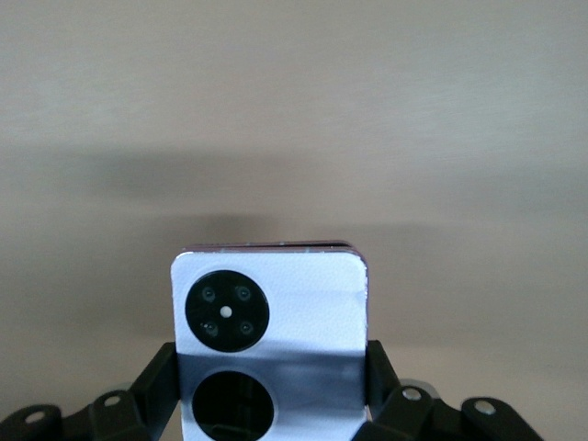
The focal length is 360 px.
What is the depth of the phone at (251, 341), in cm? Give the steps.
True size ≈ 6.9 cm
Edges: (176, 341), (366, 341)
Apparent size = 366 - 176 = 190 px
Depth = focal length * true size / apparent size = 360 * 6.9 / 190 = 13.1 cm
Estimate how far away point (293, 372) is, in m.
0.128
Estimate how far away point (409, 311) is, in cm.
25.1
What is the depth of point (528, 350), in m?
0.257
